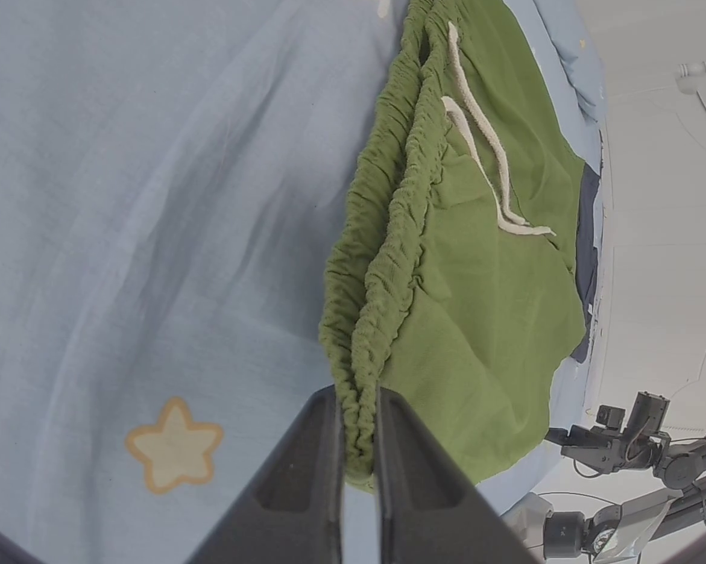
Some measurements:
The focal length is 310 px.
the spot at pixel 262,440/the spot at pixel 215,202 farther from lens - the spot at pixel 262,440
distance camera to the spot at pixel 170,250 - 9.5 cm
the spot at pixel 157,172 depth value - 8.7 cm
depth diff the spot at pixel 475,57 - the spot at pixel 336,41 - 4.6 cm
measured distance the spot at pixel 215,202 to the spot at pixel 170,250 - 2.3 cm
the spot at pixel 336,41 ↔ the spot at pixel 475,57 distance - 11.1 cm
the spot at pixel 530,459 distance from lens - 42.6 cm
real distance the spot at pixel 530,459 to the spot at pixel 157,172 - 57.6 cm
